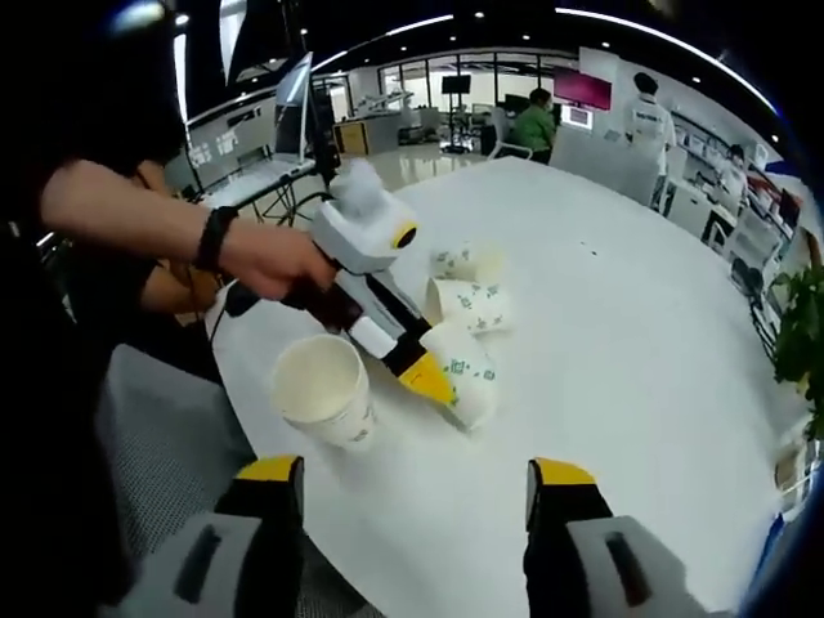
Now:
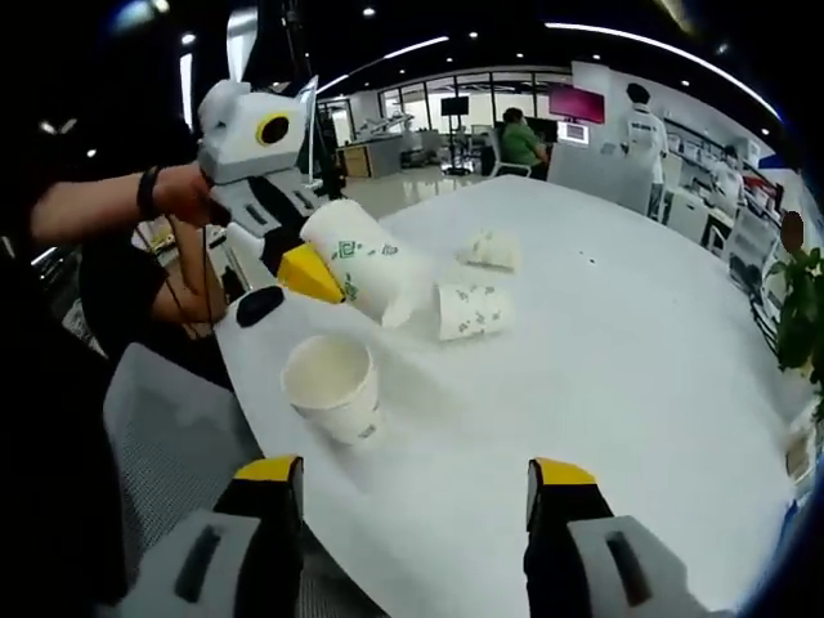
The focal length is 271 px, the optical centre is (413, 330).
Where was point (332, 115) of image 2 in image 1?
[330, 91]
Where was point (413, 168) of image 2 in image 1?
[411, 144]
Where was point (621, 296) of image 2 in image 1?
[623, 294]
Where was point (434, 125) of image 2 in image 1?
[434, 103]
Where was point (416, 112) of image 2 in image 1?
[416, 89]
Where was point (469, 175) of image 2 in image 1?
[468, 154]
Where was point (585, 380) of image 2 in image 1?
[583, 383]
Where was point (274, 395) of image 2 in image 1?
[265, 391]
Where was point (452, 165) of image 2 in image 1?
[451, 143]
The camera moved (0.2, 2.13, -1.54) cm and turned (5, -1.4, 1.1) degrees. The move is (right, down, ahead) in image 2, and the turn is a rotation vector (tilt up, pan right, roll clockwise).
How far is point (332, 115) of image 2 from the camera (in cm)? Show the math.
In image 1: (330, 91)
Lens distortion: too large to triangulate
Depth ≈ 433.1 cm
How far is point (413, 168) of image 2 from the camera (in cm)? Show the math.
In image 1: (411, 144)
Lens distortion: too large to triangulate
Depth ≈ 469.8 cm
